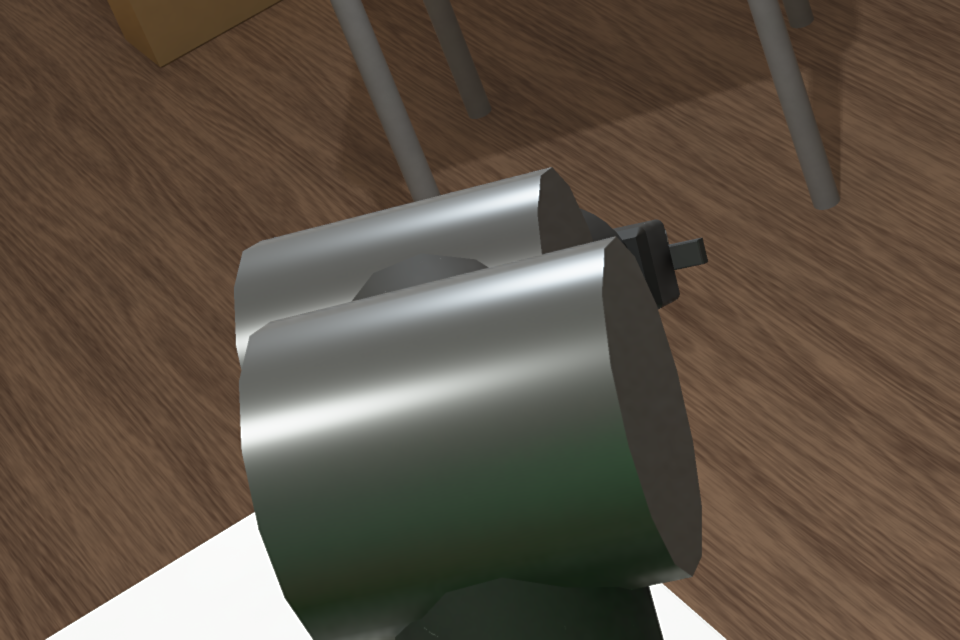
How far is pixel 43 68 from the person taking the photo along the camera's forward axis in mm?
3618

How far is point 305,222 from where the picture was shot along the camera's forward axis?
304.4 centimetres

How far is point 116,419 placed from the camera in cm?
283.9

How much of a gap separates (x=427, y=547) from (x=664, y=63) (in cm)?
243.0

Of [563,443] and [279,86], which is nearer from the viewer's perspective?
[563,443]

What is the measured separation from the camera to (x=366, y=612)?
68.5cm

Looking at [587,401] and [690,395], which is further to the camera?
[690,395]

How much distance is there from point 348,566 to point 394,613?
20 millimetres

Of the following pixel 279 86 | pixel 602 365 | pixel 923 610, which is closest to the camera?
pixel 602 365

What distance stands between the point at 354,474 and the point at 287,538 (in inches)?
0.95

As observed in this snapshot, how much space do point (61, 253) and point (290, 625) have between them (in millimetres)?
2029

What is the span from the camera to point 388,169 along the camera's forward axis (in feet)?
10.10

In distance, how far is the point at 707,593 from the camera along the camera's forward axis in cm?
229.8

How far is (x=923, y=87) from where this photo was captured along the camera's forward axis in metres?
2.84

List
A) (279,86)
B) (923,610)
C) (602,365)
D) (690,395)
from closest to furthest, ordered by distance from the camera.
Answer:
(602,365) < (923,610) < (690,395) < (279,86)

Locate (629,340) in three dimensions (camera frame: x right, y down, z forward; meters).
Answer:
(0.037, 0.005, 0.682)

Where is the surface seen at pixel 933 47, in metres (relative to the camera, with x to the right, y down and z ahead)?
(0.483, -0.290, 2.896)

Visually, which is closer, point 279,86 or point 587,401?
point 587,401

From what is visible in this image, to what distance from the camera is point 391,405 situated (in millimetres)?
667

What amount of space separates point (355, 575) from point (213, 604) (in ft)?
1.86

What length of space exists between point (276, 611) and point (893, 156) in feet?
5.40

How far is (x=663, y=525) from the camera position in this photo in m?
0.67

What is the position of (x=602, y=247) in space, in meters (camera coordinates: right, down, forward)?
(0.031, -0.018, 0.682)
